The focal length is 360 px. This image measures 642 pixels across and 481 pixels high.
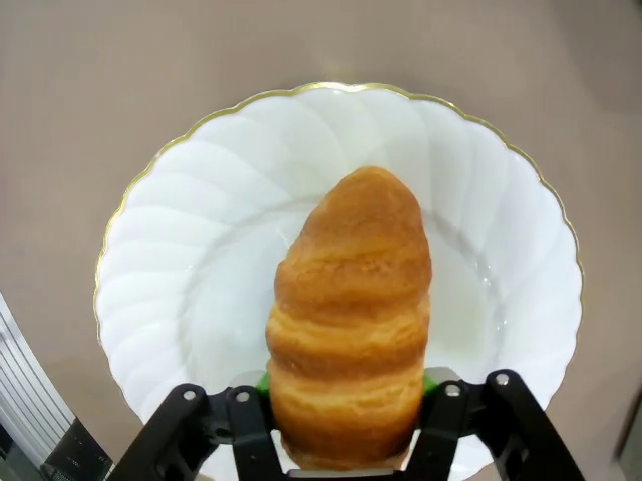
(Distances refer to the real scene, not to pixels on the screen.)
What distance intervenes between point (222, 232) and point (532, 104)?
132 millimetres

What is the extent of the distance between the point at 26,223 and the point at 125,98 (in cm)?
9.1

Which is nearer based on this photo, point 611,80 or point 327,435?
point 327,435

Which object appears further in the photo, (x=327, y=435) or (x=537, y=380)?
(x=537, y=380)

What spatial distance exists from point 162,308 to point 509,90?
0.548 feet

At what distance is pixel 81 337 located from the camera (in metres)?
0.163

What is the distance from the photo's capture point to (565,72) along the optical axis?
11.2cm

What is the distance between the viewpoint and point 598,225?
13.2cm

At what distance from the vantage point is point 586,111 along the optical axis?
117 millimetres

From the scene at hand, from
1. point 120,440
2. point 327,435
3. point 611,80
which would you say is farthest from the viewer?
point 120,440

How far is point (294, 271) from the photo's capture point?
3.75 inches

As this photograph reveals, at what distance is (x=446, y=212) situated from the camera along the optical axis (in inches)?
5.01

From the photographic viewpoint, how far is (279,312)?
99 mm

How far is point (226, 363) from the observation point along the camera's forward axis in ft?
0.511

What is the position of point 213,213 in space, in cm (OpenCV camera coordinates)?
(-4.0, -1.3, 12.9)

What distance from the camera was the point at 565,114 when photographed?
0.118 metres

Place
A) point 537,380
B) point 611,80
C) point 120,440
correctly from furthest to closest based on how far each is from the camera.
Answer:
point 120,440
point 537,380
point 611,80

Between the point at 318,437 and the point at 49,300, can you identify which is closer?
the point at 318,437

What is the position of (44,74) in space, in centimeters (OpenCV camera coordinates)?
(-12.9, -8.1, 11.9)

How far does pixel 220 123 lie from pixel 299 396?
0.090 m

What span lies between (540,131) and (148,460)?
0.563 feet

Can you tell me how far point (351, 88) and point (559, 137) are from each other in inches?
3.51

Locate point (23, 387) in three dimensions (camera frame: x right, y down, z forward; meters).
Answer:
(-0.450, 0.211, 0.381)
